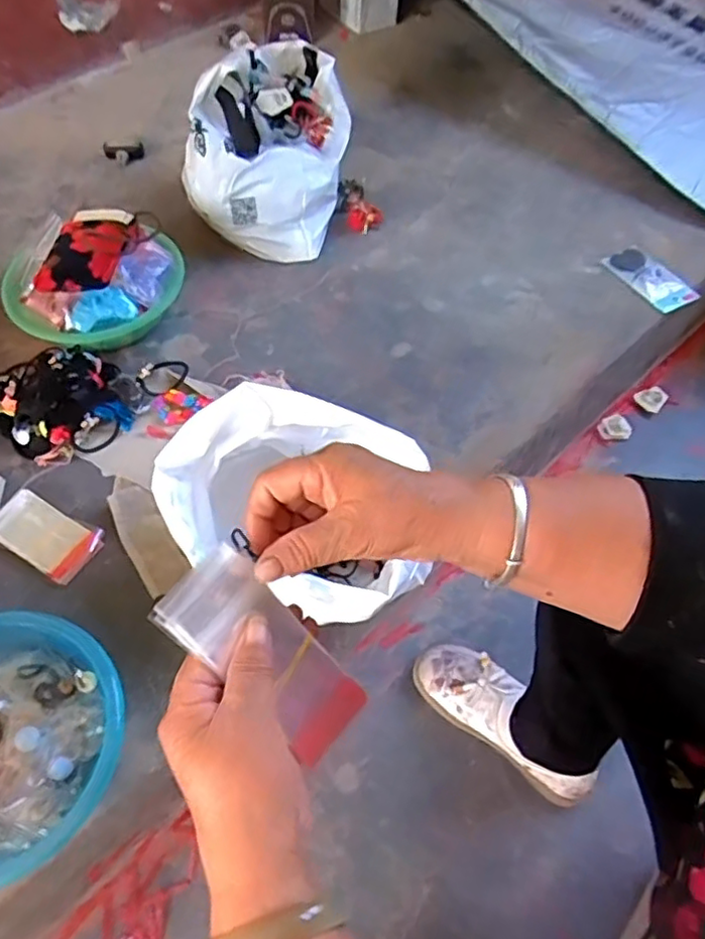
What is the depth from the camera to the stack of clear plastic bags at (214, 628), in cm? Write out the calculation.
Edges: (184, 576), (345, 729)
Actual size across the line of sight ≈ 12.2 cm
Apparent size = sqrt((345 - 184)^2 + (729 - 576)^2) = 222 px
Focal length ≈ 640 px
Depth = focal length * actual size / apparent size = 640 * 12.2 / 222 = 35.2 cm
